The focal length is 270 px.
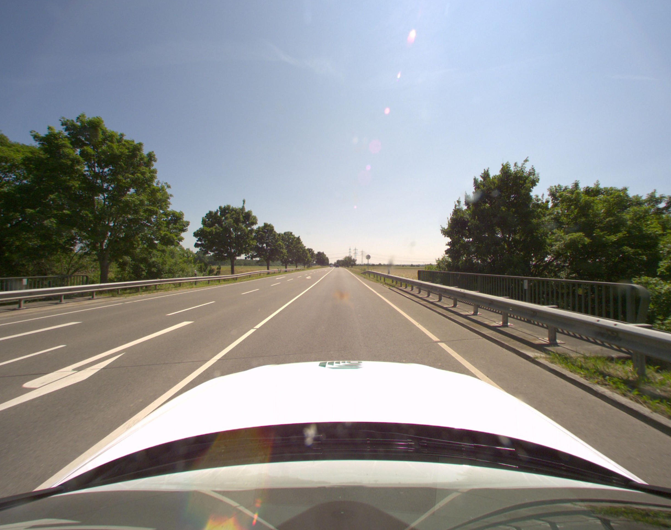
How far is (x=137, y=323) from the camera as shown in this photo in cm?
710

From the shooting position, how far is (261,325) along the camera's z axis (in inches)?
263

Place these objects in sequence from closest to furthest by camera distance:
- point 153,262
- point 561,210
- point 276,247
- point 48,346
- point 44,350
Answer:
1. point 44,350
2. point 48,346
3. point 561,210
4. point 153,262
5. point 276,247

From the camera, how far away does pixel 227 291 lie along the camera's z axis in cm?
1576

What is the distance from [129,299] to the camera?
12.8 meters

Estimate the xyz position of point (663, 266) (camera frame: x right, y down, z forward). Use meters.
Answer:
(11.88, 0.06, 9.60)

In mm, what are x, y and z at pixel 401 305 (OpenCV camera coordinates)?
(2307, 1400, 9344)

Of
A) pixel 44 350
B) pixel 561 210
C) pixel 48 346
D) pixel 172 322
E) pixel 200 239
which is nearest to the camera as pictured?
pixel 44 350

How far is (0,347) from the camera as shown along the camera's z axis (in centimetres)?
509

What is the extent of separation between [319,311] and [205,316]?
3.36 meters

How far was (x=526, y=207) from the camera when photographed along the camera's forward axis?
681 inches

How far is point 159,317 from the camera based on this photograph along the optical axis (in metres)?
7.82

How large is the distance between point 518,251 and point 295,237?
49.8 meters

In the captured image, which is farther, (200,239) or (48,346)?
(200,239)

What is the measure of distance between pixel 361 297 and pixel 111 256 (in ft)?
48.0

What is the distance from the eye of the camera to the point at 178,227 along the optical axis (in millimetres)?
17319

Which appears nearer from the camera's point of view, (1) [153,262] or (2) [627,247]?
(2) [627,247]

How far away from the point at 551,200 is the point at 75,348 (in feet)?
89.4

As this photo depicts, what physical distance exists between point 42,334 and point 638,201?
27.2m

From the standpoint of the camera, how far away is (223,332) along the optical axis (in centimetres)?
602

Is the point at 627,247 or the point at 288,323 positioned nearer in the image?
the point at 288,323

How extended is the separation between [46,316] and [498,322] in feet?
42.6

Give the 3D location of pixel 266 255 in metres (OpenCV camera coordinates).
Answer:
(-11.88, -1.66, 46.15)
